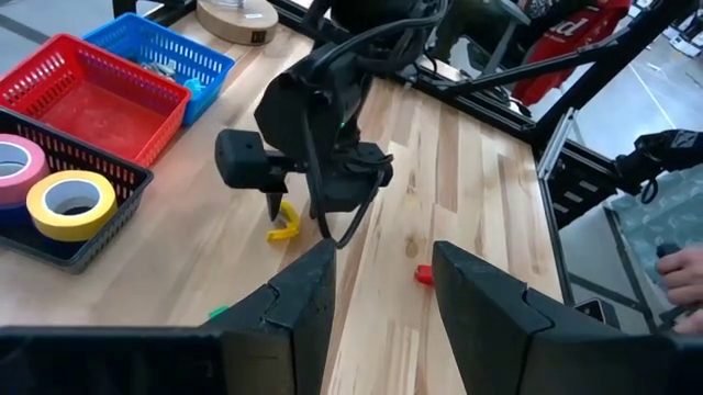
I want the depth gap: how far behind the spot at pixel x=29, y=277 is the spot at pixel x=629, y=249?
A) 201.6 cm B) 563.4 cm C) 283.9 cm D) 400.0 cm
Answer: A
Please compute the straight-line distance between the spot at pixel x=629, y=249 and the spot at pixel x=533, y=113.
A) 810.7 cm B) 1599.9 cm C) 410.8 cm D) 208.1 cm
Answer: D
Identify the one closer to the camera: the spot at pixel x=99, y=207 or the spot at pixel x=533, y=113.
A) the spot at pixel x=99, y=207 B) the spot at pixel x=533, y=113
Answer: A
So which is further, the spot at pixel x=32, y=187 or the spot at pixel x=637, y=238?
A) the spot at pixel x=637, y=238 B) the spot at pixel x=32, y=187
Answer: A
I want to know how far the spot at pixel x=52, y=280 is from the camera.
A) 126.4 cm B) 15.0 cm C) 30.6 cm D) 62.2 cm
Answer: C
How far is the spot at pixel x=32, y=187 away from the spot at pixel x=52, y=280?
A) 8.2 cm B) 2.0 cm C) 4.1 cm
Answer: A
